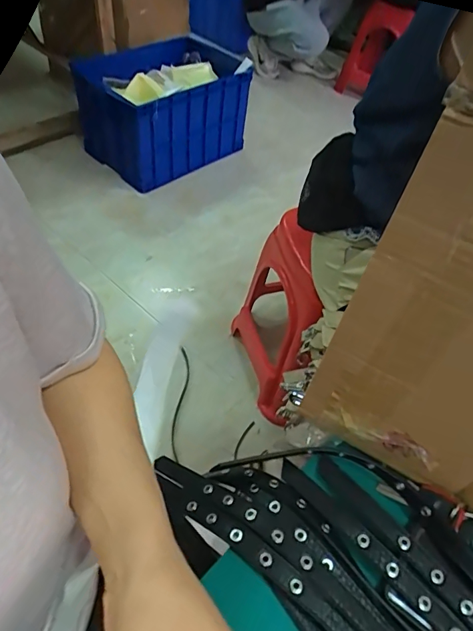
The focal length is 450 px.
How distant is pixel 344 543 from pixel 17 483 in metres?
0.279

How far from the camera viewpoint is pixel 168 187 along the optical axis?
164.2 cm

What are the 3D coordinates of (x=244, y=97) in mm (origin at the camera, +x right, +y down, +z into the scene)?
(29, -813, 1666)

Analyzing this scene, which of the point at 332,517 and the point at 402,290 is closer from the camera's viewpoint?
the point at 402,290

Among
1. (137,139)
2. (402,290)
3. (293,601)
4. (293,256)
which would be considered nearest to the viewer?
(402,290)

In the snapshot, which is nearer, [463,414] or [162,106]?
[463,414]

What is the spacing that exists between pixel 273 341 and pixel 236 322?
146 millimetres

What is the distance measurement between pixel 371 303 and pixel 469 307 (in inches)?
2.67

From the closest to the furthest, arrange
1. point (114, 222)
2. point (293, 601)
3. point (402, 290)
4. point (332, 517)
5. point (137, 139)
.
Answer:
point (402, 290), point (293, 601), point (332, 517), point (137, 139), point (114, 222)

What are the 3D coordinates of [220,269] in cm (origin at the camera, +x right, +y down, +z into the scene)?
(-5.9, -16.7, 160.0)

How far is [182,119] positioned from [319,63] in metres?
0.830

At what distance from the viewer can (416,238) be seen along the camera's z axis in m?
0.298

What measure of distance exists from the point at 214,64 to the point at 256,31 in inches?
15.51

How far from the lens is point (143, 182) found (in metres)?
1.577

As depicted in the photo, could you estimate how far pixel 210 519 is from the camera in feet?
1.343

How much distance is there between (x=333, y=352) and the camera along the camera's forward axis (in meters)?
0.394

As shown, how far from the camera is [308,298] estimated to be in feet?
3.161

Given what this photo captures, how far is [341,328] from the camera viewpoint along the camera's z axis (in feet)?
1.238

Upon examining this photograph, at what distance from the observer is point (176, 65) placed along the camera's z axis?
1.595 meters

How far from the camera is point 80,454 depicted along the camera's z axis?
1.029 feet

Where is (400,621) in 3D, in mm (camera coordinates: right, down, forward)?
(130, 242, 353)

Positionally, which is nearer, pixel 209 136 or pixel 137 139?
pixel 137 139

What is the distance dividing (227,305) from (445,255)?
1.210m
